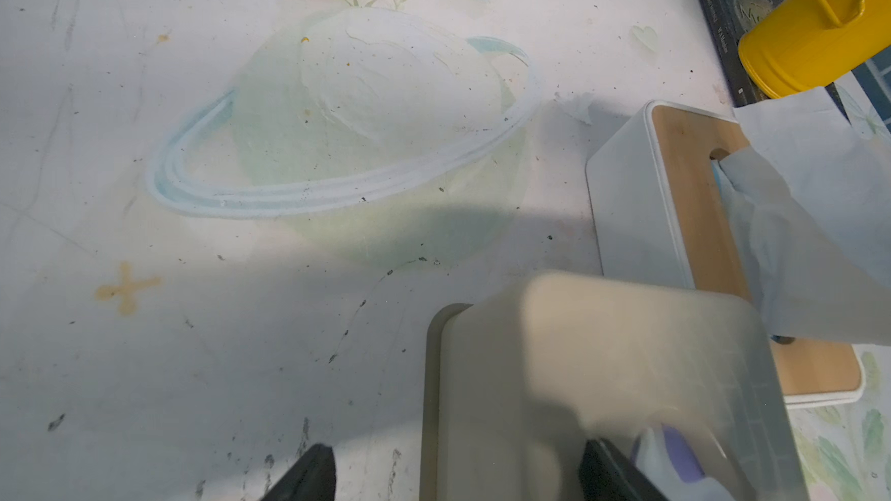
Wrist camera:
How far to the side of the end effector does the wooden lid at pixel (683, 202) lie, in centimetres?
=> Right: 12.9 centimetres
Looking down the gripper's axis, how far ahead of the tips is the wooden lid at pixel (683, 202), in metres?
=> 0.124 metres
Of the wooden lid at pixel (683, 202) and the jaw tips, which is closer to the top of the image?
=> The wooden lid at pixel (683, 202)
